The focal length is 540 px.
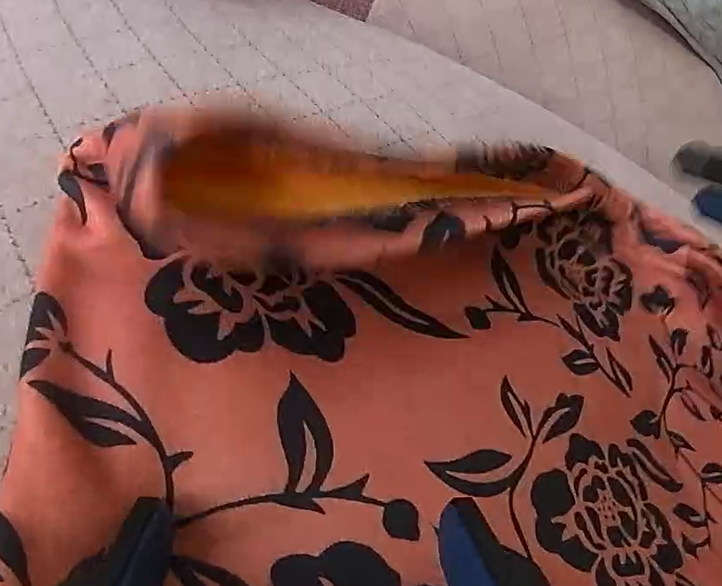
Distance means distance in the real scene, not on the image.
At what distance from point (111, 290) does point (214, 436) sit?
5.3 centimetres

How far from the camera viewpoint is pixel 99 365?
4.96 inches

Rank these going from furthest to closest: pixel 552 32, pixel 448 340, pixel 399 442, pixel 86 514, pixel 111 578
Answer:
pixel 552 32 → pixel 448 340 → pixel 399 442 → pixel 86 514 → pixel 111 578

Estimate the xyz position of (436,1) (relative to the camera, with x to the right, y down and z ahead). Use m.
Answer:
(0.070, -0.254, 0.417)

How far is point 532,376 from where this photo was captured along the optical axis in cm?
19.1

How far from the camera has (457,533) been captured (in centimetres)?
10.2

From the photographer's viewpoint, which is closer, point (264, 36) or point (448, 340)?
point (448, 340)

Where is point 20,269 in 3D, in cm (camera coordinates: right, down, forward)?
(-11.8, -1.2, 16.2)

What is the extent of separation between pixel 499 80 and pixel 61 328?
45.2 centimetres

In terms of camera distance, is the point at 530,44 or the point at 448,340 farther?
the point at 530,44

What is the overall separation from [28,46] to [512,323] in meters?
0.274

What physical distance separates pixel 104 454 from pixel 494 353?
134mm

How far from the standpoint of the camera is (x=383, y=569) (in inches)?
4.75

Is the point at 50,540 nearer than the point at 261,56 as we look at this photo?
Yes

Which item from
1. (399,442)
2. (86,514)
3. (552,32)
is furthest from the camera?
(552,32)

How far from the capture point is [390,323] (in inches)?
6.91

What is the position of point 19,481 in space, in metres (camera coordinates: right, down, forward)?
(-0.074, 0.039, 0.095)

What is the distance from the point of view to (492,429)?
167mm

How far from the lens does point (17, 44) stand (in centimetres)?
22.5

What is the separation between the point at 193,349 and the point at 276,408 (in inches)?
1.10

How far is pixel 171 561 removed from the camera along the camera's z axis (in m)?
0.100

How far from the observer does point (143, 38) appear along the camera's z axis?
265 millimetres

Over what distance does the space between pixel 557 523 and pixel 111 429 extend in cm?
13.6
